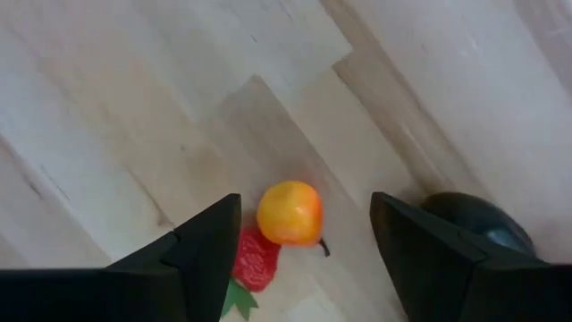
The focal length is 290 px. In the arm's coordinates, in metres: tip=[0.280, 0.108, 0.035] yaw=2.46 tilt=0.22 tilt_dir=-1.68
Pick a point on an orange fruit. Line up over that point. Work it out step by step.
Orange fruit: at (289, 215)
Spot straight below the gripper: (313, 189)
Offset right in the image ≈ -0.011 m
Offset up in the image ≈ -0.009 m
Image right, in the arm's axes = (cos(yaw), sin(yaw)) = (cos(2.46), sin(2.46)) = (-0.777, 0.630)
Image up, in the arm's axes = (-sin(yaw), cos(yaw)) = (-0.630, -0.777)
Move = offset right × image right + offset up × image up = -0.011 × (-0.777, 0.630) + (-0.009) × (-0.630, -0.777) = (0.014, 0.000) m
New position = tip + move = (0.280, 0.108) + (0.014, 0.000) = (0.294, 0.108) m
Length of the move = √(0.014² + 0.000²) = 0.014 m
Lined up before moving (within 0.02 m)? 0.014 < 0.02, so yes
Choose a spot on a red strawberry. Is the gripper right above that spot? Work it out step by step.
Red strawberry: at (259, 250)
Spot straight below the gripper: (313, 189)
Offset right in the image ≈ -0.024 m
Offset up in the image ≈ -0.029 m
Image right, in the arm's axes = (cos(yaw), sin(yaw)) = (cos(2.46), sin(2.46)) = (-0.777, 0.630)
Image up, in the arm's axes = (-sin(yaw), cos(yaw)) = (-0.630, -0.777)
Move = offset right × image right + offset up × image up = -0.024 × (-0.777, 0.630) + (-0.029) × (-0.630, -0.777) = (0.037, 0.007) m
New position = tip + move = (0.280, 0.108) + (0.037, 0.007) = (0.317, 0.115) m
Length of the move = √(0.037² + 0.007²) = 0.038 m
Lined up (within 0.02 m)? 0.038 ≥ 0.02, so no
